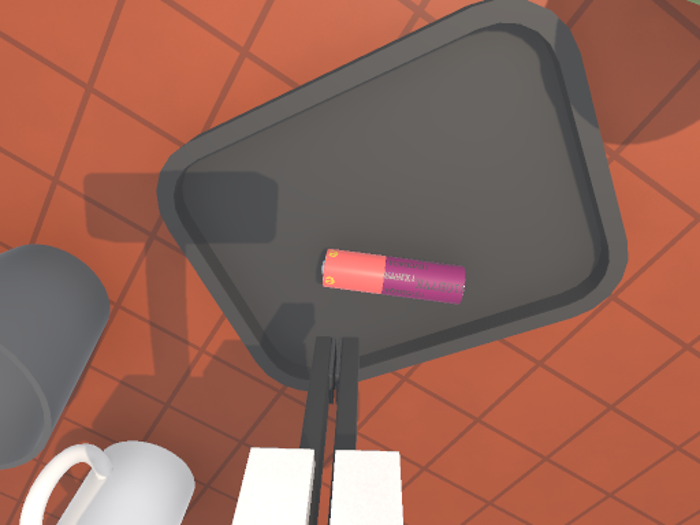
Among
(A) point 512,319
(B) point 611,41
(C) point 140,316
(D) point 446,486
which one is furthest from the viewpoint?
(D) point 446,486

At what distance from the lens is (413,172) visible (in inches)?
9.24

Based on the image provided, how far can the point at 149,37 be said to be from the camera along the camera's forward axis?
220mm

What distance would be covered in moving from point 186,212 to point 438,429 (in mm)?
189

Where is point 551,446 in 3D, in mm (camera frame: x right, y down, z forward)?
(119, 108, 310)

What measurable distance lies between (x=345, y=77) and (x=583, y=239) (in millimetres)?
131

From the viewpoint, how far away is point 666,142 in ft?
0.73

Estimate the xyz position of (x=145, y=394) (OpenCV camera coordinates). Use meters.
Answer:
(-0.123, 0.080, 0.318)

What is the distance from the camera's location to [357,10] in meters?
0.21

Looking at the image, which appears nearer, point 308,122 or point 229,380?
point 308,122

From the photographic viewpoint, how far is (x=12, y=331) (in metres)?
0.21

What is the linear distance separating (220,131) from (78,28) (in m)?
0.07

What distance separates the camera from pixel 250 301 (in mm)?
275

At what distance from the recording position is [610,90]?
21.4 cm

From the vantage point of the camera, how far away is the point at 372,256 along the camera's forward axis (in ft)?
0.81

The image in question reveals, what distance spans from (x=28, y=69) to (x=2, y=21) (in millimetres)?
20

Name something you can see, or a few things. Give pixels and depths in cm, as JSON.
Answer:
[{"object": "cup", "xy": [43, 342], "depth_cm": 22.2}, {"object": "tray", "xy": [412, 186], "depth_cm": 23.8}, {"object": "battery", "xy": [394, 276], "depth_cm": 24.1}]

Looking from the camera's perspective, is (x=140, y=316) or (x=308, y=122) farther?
(x=140, y=316)
